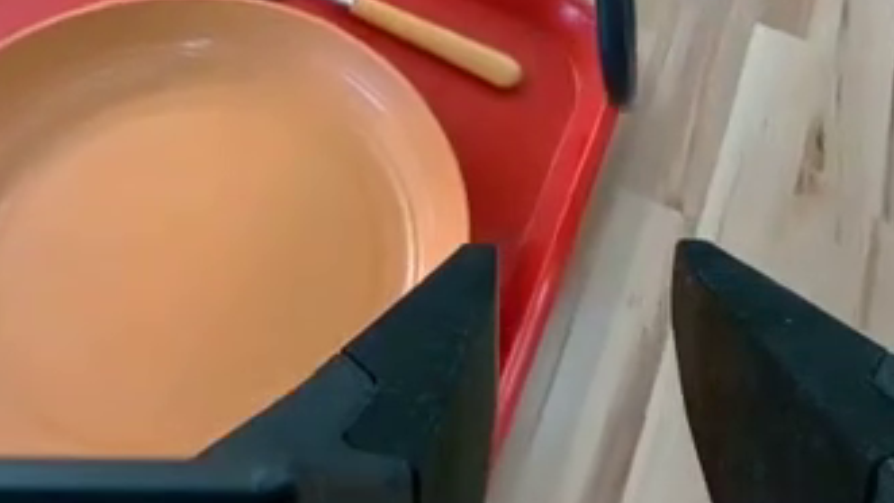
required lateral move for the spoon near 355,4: left
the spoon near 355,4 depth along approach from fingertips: 37 cm
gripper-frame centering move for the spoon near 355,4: left 10 cm / down 4 cm
